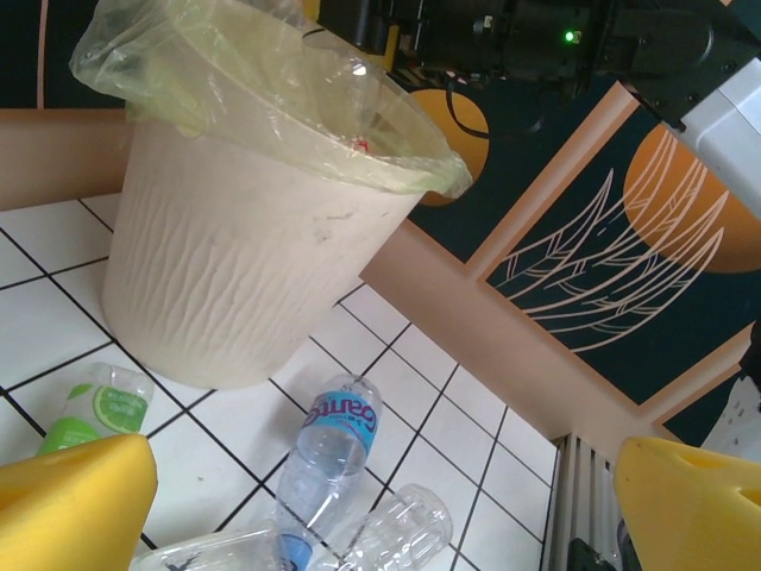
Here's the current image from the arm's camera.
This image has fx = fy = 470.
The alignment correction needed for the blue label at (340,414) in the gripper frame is 3.9 cm to the left and 23.7 cm down.
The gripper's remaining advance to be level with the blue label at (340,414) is 28.1 cm.
